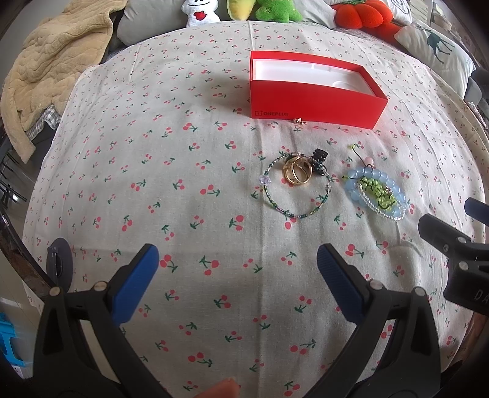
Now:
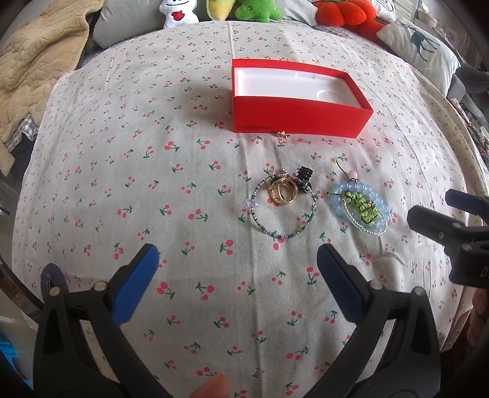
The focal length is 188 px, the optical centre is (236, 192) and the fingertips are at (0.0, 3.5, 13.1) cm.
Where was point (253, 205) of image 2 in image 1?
[266, 181]
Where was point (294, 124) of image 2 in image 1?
[310, 110]
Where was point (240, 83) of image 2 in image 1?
[258, 72]
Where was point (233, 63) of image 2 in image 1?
[252, 54]
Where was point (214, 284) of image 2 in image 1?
[219, 259]
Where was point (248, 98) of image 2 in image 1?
[265, 82]
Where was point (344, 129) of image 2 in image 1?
[360, 118]
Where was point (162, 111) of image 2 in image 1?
[183, 98]
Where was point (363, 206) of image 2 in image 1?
[380, 192]
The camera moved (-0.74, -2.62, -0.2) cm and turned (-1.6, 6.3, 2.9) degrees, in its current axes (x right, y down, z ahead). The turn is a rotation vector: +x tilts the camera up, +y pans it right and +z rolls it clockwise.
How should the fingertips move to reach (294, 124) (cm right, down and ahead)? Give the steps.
Same point in image 1: (310, 110)
Lens distortion: too large to triangulate
Depth ≈ 20.7 cm
Right of the camera ≈ 6.9 cm
Down from the camera ≈ -8.2 cm
Offset = (right, down, depth) - fingertips = (6.9, -8.2, 20.7) - (0.0, 3.5, 13.1) = (6.9, -11.7, 7.6) cm
Would the fingertips close on that exact spot? no
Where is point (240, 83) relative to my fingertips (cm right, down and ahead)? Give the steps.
Same point in image 1: (258, 72)
Lens distortion: too large to triangulate
Depth ≈ 21.1 cm
Right of the camera ≈ 0.6 cm
Down from the camera ≈ -13.9 cm
Offset = (right, down, depth) - fingertips = (0.6, -13.9, 21.1) - (0.0, 3.5, 13.1) = (0.6, -17.4, 8.0) cm
Would the fingertips close on that exact spot? no
